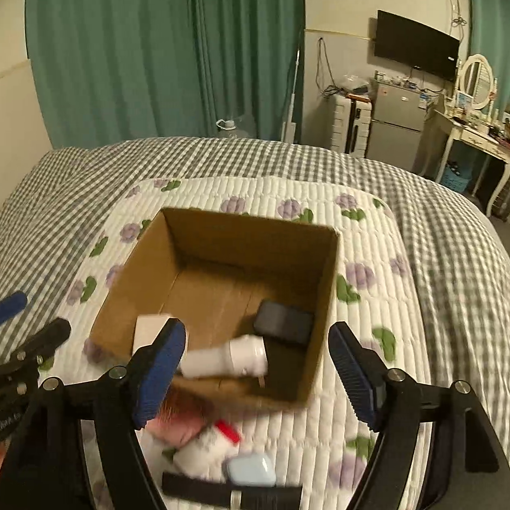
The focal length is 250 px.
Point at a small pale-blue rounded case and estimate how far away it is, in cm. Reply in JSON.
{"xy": [252, 470], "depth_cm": 19.2}
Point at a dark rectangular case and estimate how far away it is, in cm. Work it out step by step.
Location: (282, 322)
Edge pixels: (279, 339), (288, 305)
Size in the image = sqrt((288 - 279)^2 + (339 - 305)^2) = 35 px
Real size ≈ 4.0 cm
Depth = focal length * real size / size in the image = 250 * 4.0 / 35 = 28.6 cm
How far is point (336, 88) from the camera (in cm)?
160.7
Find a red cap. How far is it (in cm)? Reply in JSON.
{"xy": [227, 431], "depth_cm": 21.2}
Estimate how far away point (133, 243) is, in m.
0.391
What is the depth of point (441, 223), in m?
0.369
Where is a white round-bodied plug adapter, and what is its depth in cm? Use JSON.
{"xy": [223, 357], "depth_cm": 24.7}
